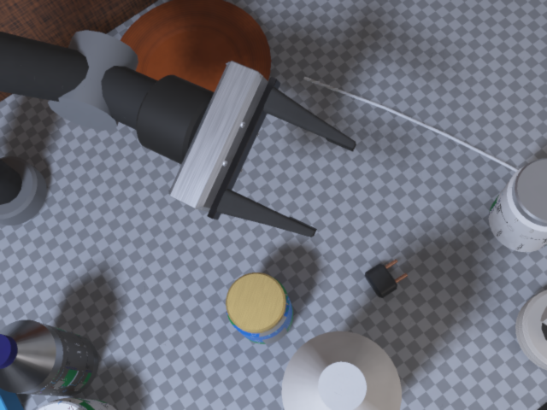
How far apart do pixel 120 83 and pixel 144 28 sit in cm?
33.3

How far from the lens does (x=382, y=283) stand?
712mm

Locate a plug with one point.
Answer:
[383, 279]

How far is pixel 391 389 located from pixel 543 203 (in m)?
0.282

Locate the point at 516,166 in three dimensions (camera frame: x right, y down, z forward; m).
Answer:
(0.286, -0.045, 0.757)

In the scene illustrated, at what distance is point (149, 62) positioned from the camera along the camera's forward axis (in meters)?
0.843

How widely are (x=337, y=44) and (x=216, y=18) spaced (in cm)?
16.3

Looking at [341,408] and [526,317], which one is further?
[526,317]

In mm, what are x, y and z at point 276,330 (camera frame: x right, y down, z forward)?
(3, 126, 649)

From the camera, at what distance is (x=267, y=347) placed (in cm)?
71.8

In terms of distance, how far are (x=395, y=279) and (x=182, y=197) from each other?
305 mm

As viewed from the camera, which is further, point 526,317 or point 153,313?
point 153,313

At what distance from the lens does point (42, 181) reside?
2.593 feet

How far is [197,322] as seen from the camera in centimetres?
73.4

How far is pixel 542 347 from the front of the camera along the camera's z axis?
659 mm

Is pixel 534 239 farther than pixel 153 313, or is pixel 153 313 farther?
pixel 153 313

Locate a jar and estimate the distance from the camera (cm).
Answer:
[259,307], 63.8 cm

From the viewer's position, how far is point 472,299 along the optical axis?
0.714m

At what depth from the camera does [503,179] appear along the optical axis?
2.473 feet

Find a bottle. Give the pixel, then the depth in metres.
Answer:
[341,377], 0.402 metres
